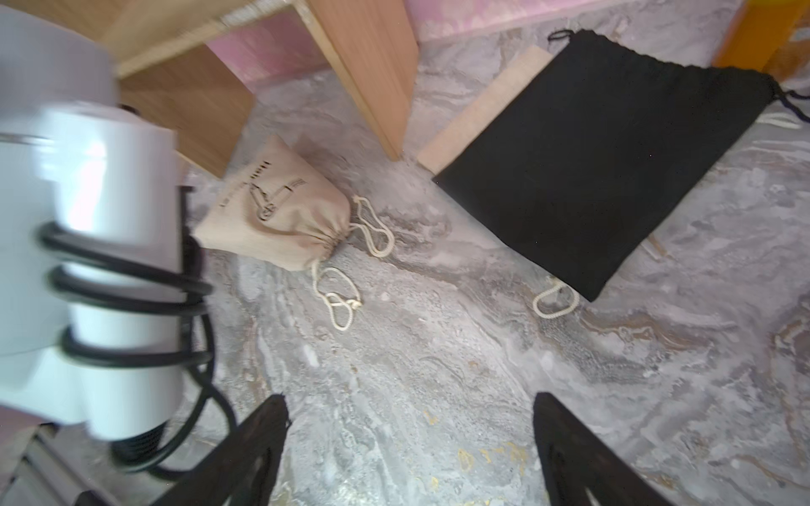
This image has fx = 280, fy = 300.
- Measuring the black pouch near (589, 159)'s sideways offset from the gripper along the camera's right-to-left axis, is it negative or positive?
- negative
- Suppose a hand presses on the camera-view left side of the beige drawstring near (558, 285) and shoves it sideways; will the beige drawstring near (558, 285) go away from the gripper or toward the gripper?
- away from the gripper
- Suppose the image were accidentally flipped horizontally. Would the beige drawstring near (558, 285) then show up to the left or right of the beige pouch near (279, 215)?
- left
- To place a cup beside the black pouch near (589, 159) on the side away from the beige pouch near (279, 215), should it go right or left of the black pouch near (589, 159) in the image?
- right
